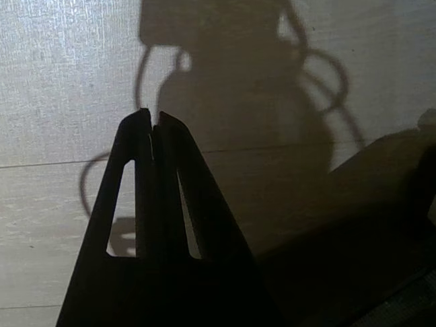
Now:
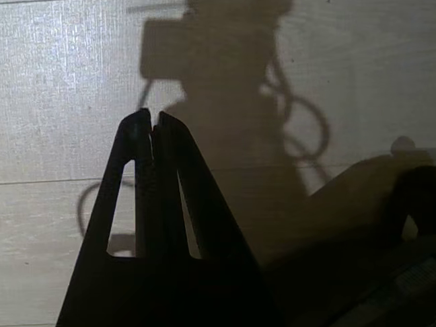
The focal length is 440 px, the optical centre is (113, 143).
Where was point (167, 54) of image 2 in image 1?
[172, 24]
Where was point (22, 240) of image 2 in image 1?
[26, 224]
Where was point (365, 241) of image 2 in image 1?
[386, 218]
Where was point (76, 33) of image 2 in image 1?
[74, 5]
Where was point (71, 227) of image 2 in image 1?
[76, 209]
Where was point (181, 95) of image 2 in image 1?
[190, 70]
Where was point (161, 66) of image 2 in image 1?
[166, 37]
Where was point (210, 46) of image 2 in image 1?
[222, 15]
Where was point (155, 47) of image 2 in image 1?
[158, 16]
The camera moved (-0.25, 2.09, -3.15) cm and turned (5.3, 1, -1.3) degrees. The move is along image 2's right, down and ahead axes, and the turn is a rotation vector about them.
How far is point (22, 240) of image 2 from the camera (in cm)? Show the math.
Match in image 1: (26, 224)
Lens distortion: small
With the camera's turn undone = (26, 224) rotated by (-5.3, -1, 1.3) degrees = (14, 265)
Parallax in y = 265 - 240 = 25 px
Pixels from centre = 265 - 143 = 122 px
Depth = (focal length × move down - pixels from centre × move ahead) / parallax = (440 × 2.09 - 122 × (-3.15)) / 25 = (919.6 - (-384.3)) / 25 = 1303.9 / 25 = 52.2 cm
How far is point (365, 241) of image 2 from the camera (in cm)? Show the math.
Match in image 1: (386, 218)
Lens distortion: small
With the camera's turn undone = (386, 218) rotated by (-5.3, -1, 1.3) degrees = (379, 266)
Parallax in y = 266 - 241 = 25 px
Pixels from centre = 266 - 143 = 123 px
Depth = (focal length × move down - pixels from centre × move ahead) / parallax = (440 × 2.09 - 123 × (-3.15)) / 25 = (919.6 - (-387.45)) / 25 = 1307.05 / 25 = 52.3 cm
